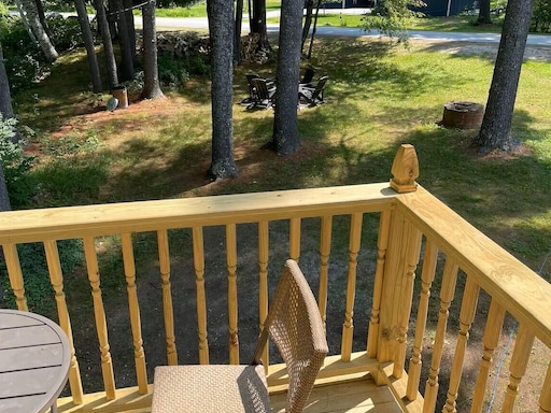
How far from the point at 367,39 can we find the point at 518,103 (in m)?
7.69

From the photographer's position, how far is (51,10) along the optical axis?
19630 millimetres

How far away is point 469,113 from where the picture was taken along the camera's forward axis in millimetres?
9449

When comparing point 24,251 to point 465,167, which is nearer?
point 24,251

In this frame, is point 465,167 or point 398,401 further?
point 465,167

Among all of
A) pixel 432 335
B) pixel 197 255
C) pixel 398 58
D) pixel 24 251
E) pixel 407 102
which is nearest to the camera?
pixel 197 255

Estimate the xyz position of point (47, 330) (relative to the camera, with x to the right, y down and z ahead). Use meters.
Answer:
(-0.73, 0.40, 1.64)

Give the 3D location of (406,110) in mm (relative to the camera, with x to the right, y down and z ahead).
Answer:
(2834, -2086, 11095)

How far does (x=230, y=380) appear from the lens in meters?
1.84

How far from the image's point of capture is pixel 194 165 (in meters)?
8.61

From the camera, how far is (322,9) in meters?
33.6

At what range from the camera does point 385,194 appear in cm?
212

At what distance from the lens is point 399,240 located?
214cm

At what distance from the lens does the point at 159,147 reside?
938cm

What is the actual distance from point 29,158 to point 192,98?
17.0 feet

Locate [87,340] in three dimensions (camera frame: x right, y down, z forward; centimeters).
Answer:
(-169, 120, 458)

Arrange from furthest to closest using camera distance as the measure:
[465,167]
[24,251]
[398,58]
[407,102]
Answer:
[398,58] > [407,102] > [465,167] > [24,251]

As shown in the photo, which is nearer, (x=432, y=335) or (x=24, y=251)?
(x=432, y=335)

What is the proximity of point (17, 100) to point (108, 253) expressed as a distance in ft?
25.8

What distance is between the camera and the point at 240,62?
609 inches

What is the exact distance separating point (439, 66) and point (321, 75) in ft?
10.7

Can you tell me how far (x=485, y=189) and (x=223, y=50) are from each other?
14.1ft

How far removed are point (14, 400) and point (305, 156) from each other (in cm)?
766
